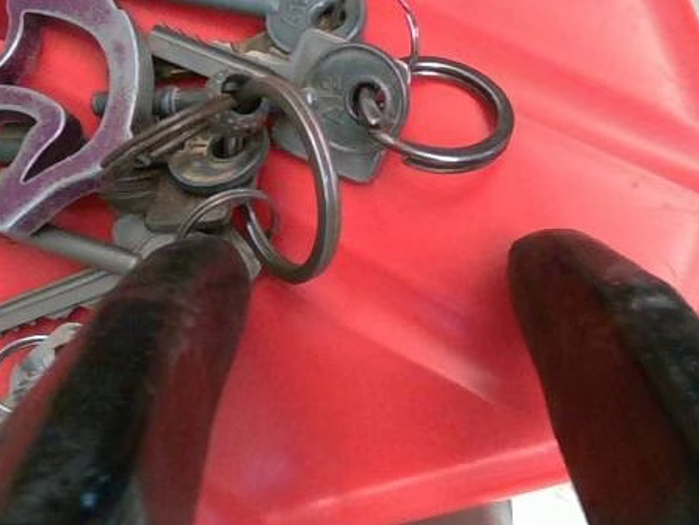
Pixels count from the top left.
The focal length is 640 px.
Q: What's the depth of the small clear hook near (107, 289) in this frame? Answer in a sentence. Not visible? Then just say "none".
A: none
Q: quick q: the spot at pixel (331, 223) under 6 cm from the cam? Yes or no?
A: No.
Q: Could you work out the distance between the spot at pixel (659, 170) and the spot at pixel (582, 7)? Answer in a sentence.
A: The distance separating the spot at pixel (659, 170) and the spot at pixel (582, 7) is roughly 3.3 cm.
